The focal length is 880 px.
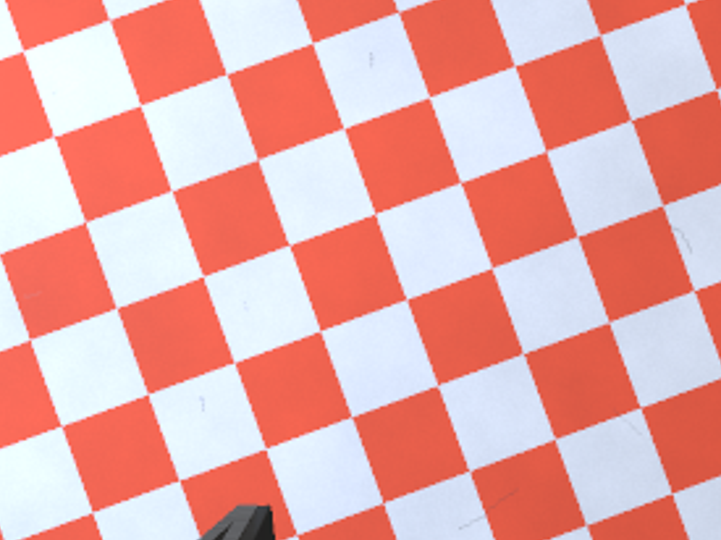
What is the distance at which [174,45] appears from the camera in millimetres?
263

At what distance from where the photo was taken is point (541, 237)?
245mm

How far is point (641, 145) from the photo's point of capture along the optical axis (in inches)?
9.47

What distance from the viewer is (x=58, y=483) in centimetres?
26.9

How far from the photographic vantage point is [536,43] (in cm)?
24.6

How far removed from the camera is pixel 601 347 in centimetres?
24.2

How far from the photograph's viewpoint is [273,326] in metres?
0.258
